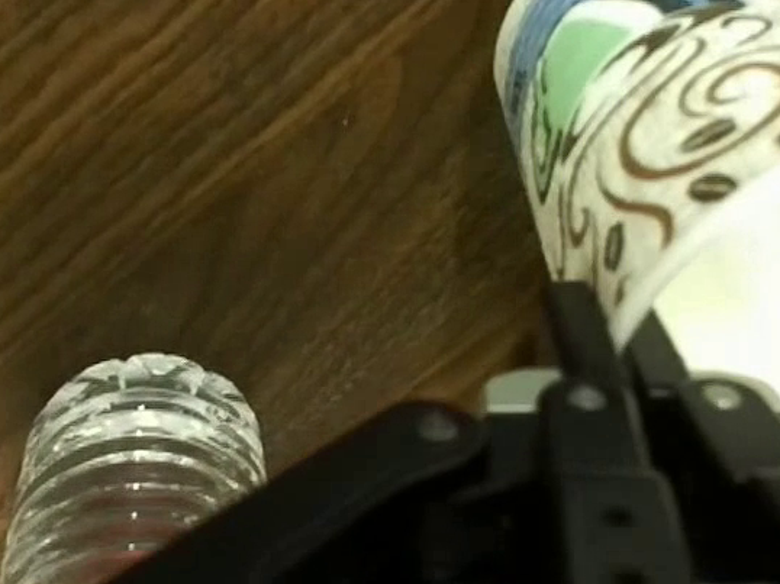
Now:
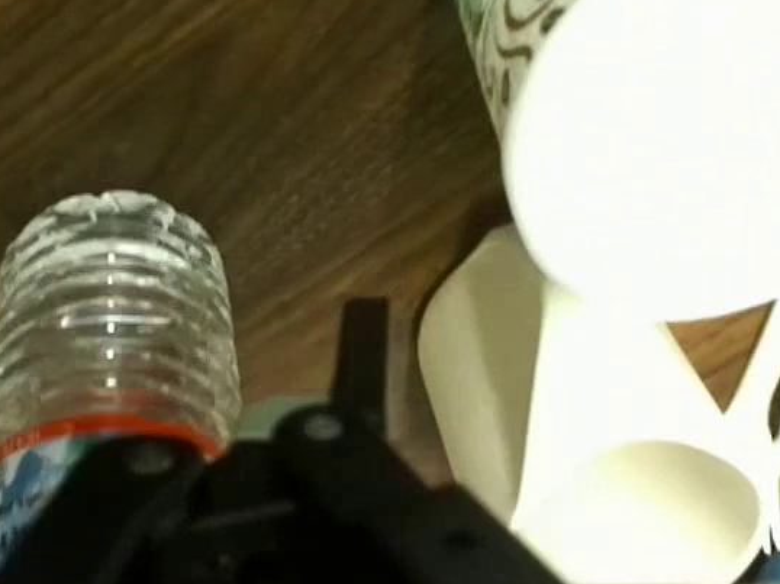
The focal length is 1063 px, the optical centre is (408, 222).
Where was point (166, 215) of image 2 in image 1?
[195, 377]
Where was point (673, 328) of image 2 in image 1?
hidden
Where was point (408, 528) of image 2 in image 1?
on the gripper
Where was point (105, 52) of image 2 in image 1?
[123, 214]
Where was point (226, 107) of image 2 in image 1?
[252, 260]
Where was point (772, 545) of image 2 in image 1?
out of view
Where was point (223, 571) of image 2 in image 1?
on the gripper
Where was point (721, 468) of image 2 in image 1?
out of view
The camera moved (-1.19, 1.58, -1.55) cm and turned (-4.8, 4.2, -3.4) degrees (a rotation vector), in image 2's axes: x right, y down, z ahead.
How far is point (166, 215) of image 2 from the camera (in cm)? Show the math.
In image 1: (195, 377)
Lens distortion: small
With the camera's turn undone = (195, 377) rotated by (4.8, -4.2, 3.4) degrees = (108, 274)
Shift in y = 274 − 215 = 59 px
Pixels from centre = 274 − 222 = 52 px
Depth = (focal length × move down − pixels from centre × move ahead) ÷ shift = (1063 × 1.58 − 52 × (-1.55)) ÷ 59 = (1679.54 − (-80.6)) ÷ 59 = 1760.14 ÷ 59 = 29.8 cm
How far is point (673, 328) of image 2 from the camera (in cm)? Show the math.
In image 1: hidden, so can't triangulate
Depth ≈ 38.8 cm
